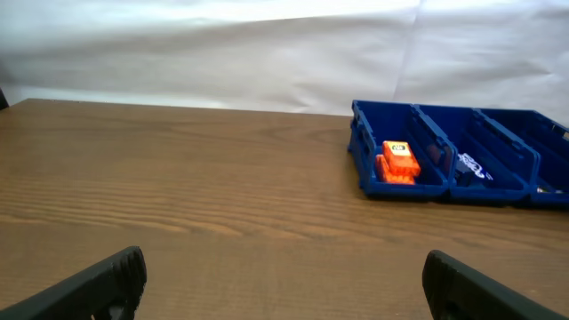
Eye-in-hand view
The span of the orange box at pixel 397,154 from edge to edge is 40 mm.
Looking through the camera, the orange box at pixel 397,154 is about 401 mm away.
